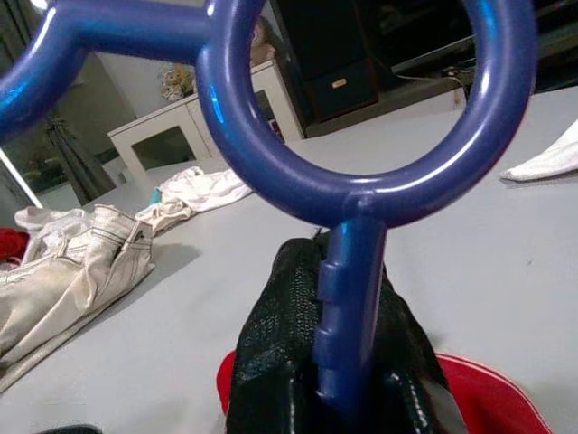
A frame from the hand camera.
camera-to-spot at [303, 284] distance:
6.8 cm
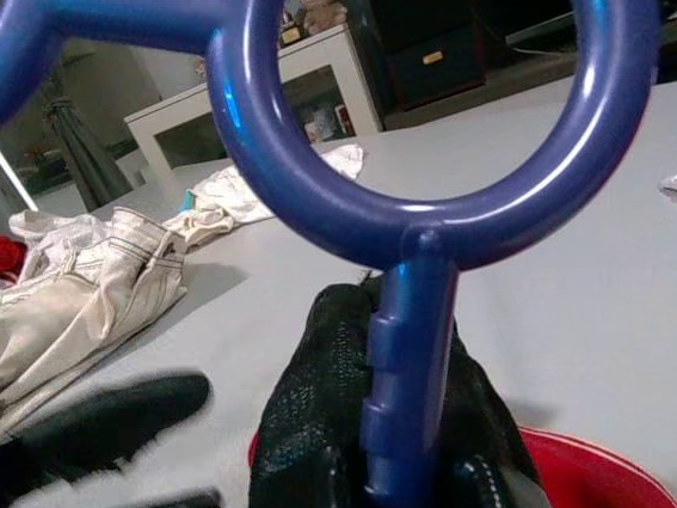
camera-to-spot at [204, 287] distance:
51.1 cm
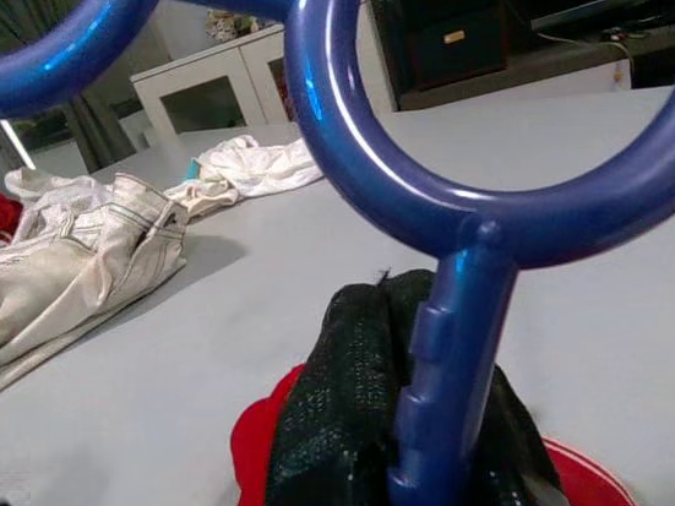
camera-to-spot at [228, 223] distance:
60.0 cm
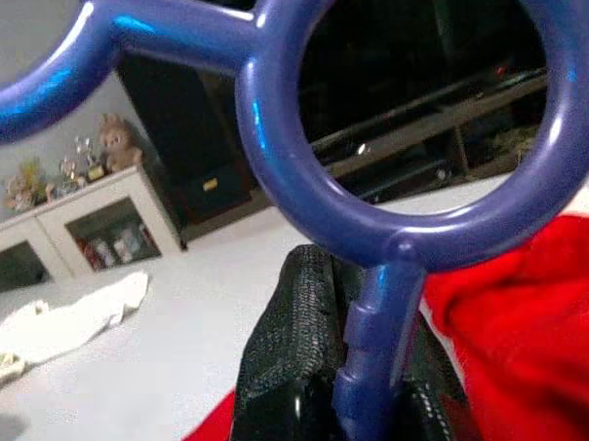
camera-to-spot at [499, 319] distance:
25.2 cm
